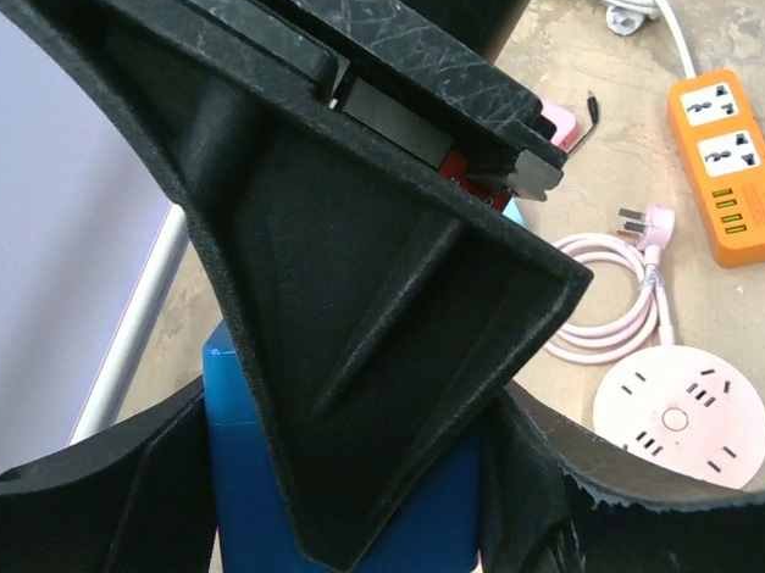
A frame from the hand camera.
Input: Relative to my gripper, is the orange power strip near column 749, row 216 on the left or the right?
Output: right
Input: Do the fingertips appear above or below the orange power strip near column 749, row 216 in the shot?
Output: below
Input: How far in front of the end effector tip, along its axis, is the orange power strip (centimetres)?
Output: 19.6
